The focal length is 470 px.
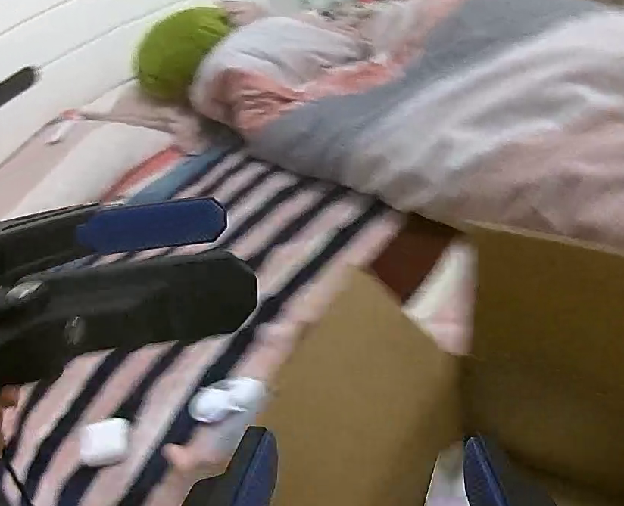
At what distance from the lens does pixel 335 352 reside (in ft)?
0.624

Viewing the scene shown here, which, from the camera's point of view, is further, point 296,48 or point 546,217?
point 296,48

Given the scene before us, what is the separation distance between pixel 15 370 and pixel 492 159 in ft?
1.373

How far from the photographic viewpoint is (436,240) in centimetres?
48.1

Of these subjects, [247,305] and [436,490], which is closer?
[247,305]

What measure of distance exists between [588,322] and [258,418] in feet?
0.479

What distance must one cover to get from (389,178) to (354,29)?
50.3 cm

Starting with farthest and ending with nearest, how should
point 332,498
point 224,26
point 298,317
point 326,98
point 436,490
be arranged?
point 224,26 → point 326,98 → point 298,317 → point 436,490 → point 332,498

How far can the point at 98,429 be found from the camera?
37.5cm

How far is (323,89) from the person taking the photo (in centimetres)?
73.4

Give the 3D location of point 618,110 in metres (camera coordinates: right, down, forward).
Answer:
(0.302, -0.158, 0.386)

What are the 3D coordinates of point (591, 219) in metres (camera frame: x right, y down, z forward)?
(0.233, -0.035, 0.343)

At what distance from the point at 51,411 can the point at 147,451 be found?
15.1 centimetres

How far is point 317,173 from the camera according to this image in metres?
0.625

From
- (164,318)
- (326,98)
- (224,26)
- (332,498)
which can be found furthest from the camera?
(224,26)

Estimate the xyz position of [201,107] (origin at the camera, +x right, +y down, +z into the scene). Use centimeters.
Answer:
(-20.3, -27.0, 81.2)

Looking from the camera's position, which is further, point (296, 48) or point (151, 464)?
point (296, 48)

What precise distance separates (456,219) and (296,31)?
0.493 m

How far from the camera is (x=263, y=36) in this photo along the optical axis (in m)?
0.736

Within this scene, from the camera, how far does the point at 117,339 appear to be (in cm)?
8.9

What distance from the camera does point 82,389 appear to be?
436mm

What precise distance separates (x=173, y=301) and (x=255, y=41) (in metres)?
0.737

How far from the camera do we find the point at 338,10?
167.4 centimetres
